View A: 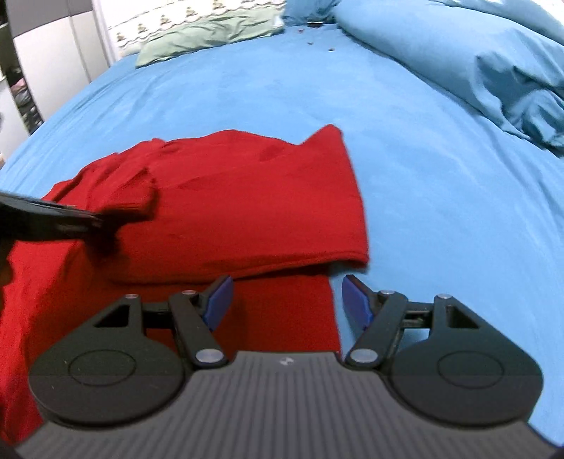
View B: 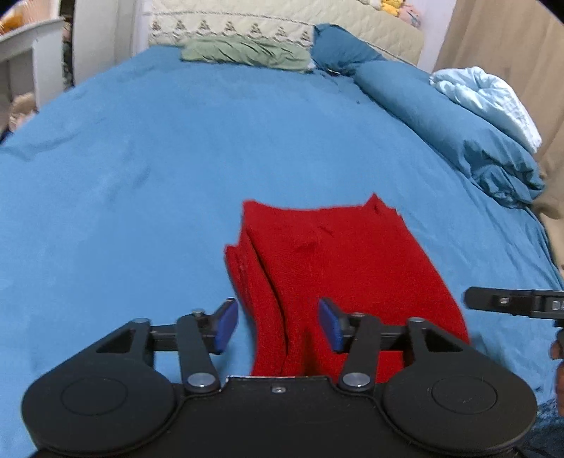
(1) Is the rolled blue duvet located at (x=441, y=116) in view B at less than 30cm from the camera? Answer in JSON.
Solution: {"answer": false}
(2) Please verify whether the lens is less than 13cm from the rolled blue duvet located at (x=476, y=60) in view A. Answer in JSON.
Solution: {"answer": false}
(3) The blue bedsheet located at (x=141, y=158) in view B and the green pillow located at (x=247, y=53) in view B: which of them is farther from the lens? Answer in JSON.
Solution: {"answer": "green pillow"}
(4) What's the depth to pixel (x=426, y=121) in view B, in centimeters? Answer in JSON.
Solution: {"answer_cm": 66.2}
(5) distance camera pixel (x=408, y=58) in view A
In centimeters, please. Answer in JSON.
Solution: {"answer_cm": 45.5}
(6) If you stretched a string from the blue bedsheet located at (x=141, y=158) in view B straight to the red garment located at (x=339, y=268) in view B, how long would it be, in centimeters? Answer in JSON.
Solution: {"answer_cm": 32.3}
